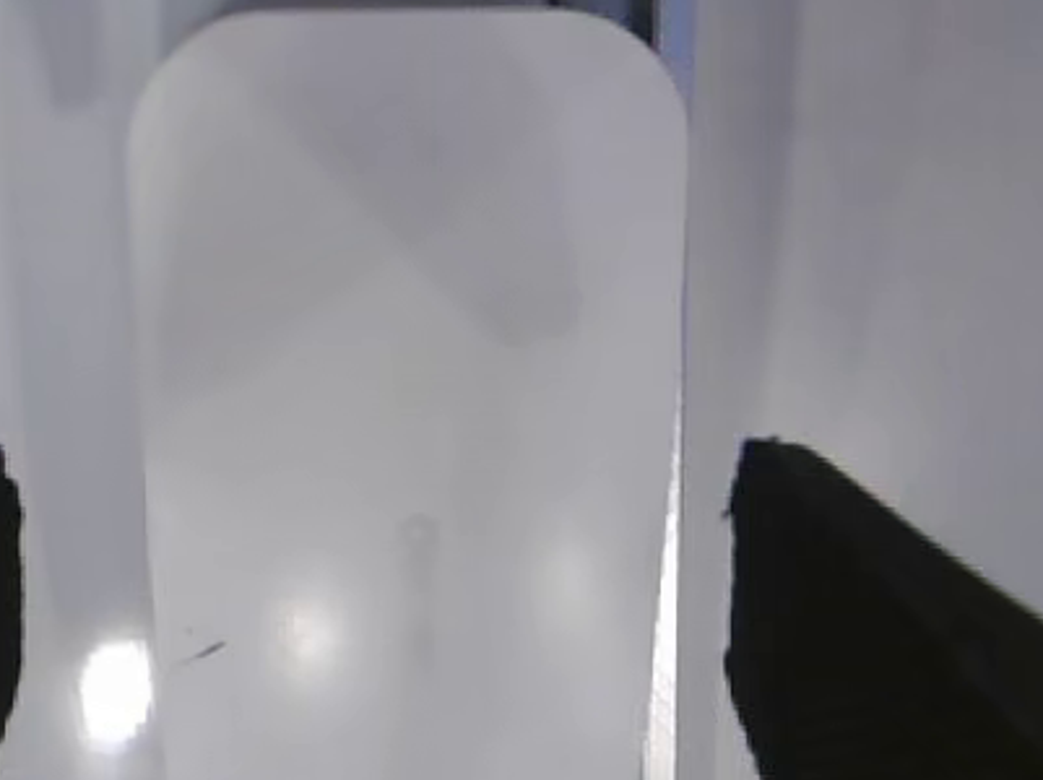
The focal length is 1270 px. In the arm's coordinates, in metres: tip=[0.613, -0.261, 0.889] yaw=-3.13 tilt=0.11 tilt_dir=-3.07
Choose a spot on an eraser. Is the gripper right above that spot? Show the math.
Eraser: pixel (407, 461)
Where the gripper would land: (344, 389)
Offset right in the image ≈ 0.008 m
Offset up in the image ≈ -0.010 m
Image right, in the arm's axes = (cos(yaw), sin(yaw)) = (cos(-3.13), sin(-3.13)) = (-1.000, -0.012)
Image up, in the arm's axes = (-sin(yaw), cos(yaw)) = (0.012, -1.000)
Move = offset right × image right + offset up × image up = 0.008 × (-1.000, -0.012) + (-0.010) × (0.012, -1.000) = (-0.008, 0.010) m
Target = tip + move = (0.613, -0.261) + (-0.008, 0.010) = (0.605, -0.251) m
Length of the move = √((-0.008)² + 0.010²) = 0.013 m
Lined up (within 0.02 m)? 0.013 < 0.02, so yes
